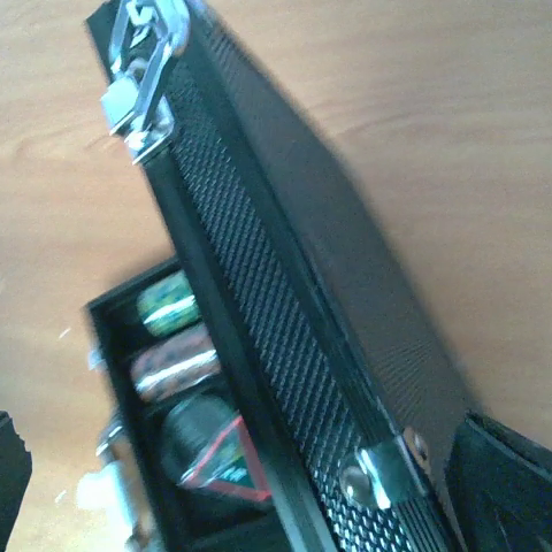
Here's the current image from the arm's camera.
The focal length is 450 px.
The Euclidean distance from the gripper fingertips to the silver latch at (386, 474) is 1.2 inches.
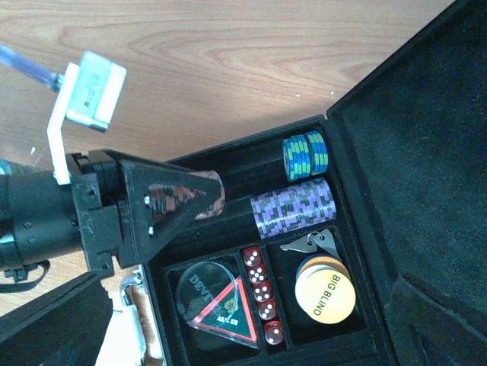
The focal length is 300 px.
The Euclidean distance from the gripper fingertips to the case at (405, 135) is 6.7 inches.
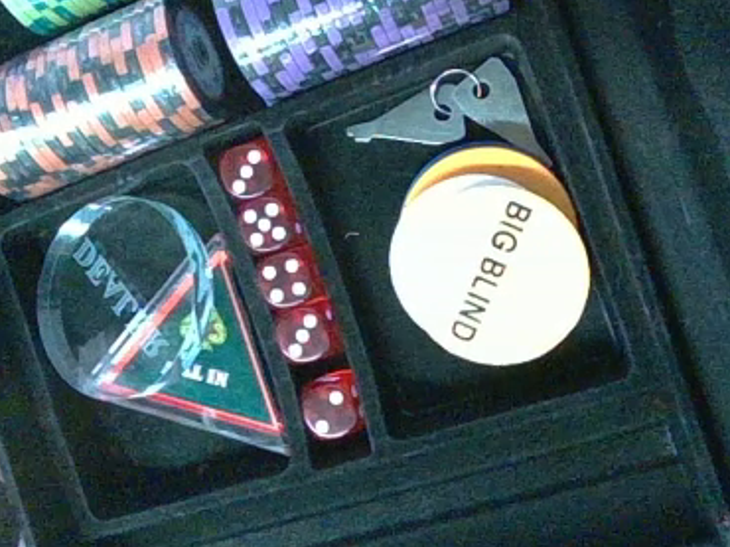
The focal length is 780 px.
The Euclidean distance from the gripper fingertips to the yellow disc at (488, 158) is 5.0 inches.
